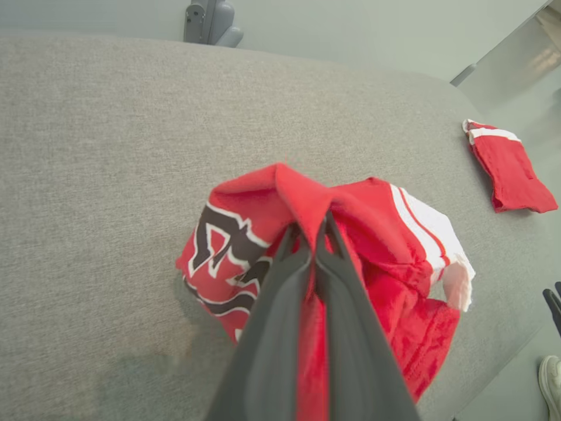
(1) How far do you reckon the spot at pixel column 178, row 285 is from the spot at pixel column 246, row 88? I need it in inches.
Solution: 8.4
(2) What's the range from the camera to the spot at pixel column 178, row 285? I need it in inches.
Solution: 8.5
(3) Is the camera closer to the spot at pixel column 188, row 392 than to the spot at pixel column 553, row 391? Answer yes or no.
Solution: yes
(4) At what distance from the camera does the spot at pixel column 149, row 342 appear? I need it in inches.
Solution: 7.8
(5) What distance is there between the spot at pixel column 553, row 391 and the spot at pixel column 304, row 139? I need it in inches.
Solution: 38.6
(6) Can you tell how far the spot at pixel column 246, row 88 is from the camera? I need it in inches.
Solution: 12.2
